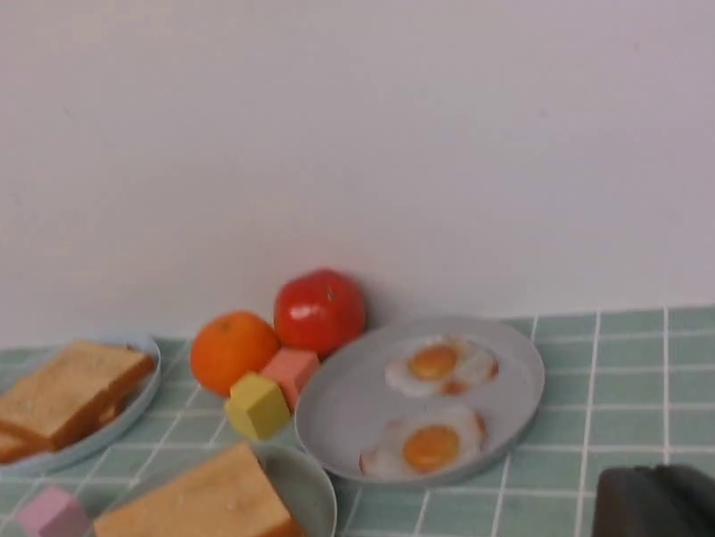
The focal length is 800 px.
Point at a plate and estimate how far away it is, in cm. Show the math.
Location: (351, 402)
Opposite edges: (300, 401), (538, 401)
Apparent size = 538 - 300 = 238 px
Physical size ≈ 18.0 cm
Distance = focal length * physical size / apparent size = 800 * 18.0 / 238 = 60.5 cm
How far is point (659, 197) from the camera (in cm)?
56.7
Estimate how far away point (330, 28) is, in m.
0.564
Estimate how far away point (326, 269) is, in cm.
69.2
